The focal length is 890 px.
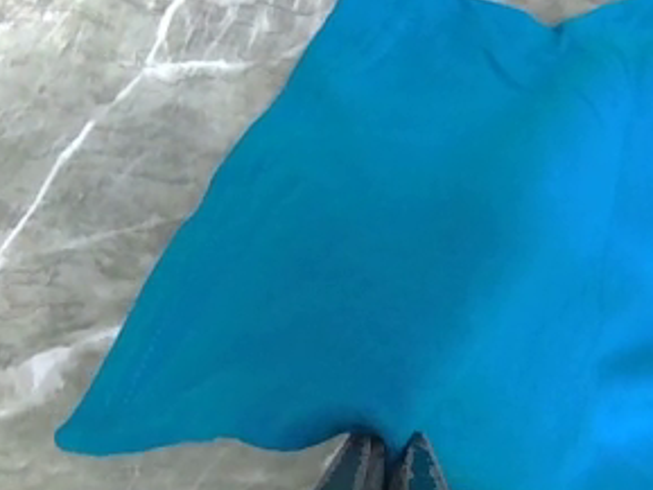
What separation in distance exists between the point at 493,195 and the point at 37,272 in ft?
0.46

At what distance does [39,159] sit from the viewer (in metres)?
0.26

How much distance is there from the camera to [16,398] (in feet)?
0.89

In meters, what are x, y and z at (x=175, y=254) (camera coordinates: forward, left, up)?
(0.272, 0.044, -0.003)

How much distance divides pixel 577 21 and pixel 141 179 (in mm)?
152

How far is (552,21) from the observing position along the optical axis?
12.17 inches

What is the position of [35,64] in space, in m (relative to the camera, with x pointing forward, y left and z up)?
(0.258, 0.078, 0.048)

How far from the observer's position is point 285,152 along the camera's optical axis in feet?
0.91

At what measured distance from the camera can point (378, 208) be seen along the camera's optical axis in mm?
276

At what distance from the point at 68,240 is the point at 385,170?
0.10 m

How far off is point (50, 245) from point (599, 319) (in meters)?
0.18

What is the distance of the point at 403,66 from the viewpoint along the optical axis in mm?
283

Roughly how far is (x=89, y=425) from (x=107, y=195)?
0.228 ft

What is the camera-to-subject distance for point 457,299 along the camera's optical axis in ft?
0.91

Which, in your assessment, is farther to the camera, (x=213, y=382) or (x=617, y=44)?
(x=617, y=44)

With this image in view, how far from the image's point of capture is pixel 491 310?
0.917 feet

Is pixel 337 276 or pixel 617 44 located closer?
pixel 337 276

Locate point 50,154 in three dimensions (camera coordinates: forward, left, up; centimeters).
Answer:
(26.3, 7.7, 2.5)

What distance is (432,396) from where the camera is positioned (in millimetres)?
285

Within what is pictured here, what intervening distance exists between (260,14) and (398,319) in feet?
0.33

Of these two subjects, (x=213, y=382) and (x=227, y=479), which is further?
(x=227, y=479)
